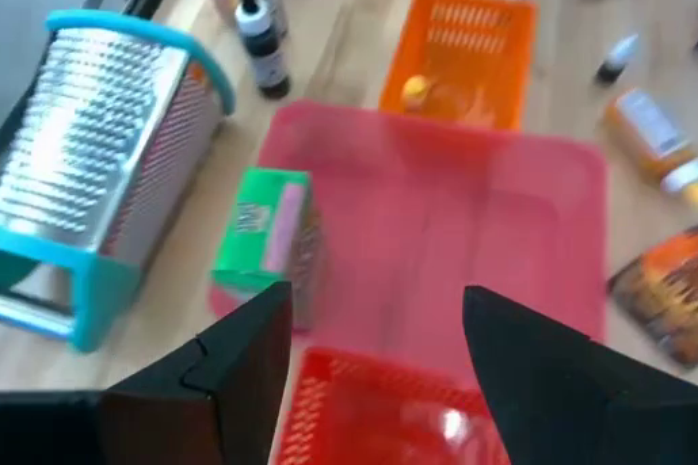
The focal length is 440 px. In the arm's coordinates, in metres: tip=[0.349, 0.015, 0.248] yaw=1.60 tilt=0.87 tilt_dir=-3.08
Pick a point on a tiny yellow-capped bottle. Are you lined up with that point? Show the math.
Tiny yellow-capped bottle: pixel (658, 147)
Spot straight below the gripper: (368, 415)
Offset right in the image ≈ 0.243 m
Offset up in the image ≈ 0.195 m
Image right, in the arm's axes = (cos(yaw), sin(yaw)) = (cos(1.60), sin(1.60)) = (-0.029, 1.000)
Image up, in the arm's axes = (-sin(yaw), cos(yaw)) = (-1.000, -0.029)
Move = offset right * image right + offset up * image up = 0.243 * (-0.029, 1.000) + 0.195 * (-1.000, -0.029) = (-0.202, 0.237) m
Goal = tip + move = (0.349, 0.015) + (-0.202, 0.237) = (0.147, 0.252) m
Length of the move = sqrt((-0.202)^2 + 0.237^2) = 0.311 m
Lined up (within 0.02 m)? 0.311 >= 0.02, so no
